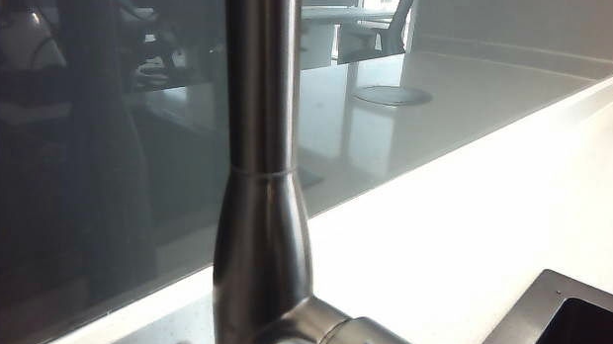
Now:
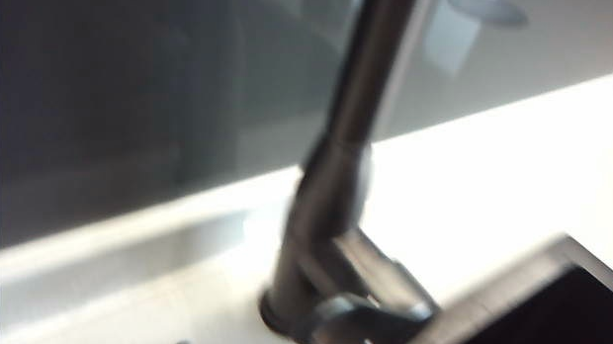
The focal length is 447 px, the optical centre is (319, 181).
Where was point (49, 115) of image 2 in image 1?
out of view
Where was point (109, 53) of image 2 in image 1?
out of view
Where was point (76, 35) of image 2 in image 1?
out of view
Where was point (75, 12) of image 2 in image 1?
out of view
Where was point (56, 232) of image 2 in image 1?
out of view
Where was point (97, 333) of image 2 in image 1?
out of view
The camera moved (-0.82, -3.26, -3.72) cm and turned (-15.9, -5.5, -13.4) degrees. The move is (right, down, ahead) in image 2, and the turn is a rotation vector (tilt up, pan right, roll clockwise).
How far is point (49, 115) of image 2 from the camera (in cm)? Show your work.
Match in image 1: out of view, so can't triangulate
Depth by eye ≈ 19.1 cm
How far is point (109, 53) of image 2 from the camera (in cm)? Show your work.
Match in image 1: out of view, so can't triangulate
Depth by eye ≈ 18.8 cm
